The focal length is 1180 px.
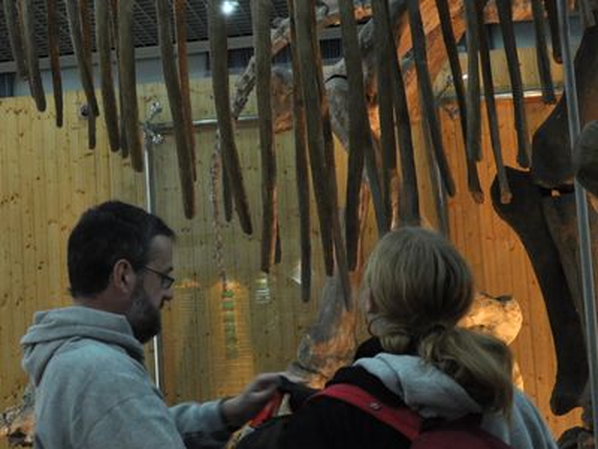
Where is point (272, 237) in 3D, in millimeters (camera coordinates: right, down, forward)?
(-81, 38, 3588)

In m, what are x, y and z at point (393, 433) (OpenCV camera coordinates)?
(0.13, 0.30, 1.73)

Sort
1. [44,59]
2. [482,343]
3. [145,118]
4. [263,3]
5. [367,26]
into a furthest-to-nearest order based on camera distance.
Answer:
1. [44,59]
2. [145,118]
3. [367,26]
4. [263,3]
5. [482,343]

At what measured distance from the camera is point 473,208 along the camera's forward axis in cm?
812

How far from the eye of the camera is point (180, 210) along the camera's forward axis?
793 cm

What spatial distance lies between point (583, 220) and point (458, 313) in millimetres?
1425

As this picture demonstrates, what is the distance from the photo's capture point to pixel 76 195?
834cm

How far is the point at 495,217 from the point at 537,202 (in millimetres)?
3626

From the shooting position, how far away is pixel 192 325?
8.06 metres

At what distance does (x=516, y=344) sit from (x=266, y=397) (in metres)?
6.11

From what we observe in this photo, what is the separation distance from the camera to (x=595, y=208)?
21.9ft

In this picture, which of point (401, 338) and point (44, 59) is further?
point (44, 59)

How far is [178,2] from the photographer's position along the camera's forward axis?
3.67 meters

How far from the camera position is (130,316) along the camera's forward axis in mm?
2088

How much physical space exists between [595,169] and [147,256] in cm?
133

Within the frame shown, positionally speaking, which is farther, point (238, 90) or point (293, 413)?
point (238, 90)

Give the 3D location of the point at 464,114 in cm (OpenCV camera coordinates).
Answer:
(46, -31, 345)

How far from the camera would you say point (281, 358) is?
26.4 feet

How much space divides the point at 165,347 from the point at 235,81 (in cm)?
204

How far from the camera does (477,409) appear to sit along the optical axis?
5.73 ft

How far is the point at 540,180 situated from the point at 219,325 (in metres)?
4.15

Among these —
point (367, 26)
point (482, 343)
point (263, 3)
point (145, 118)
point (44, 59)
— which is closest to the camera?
point (482, 343)

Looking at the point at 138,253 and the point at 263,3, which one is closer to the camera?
the point at 138,253
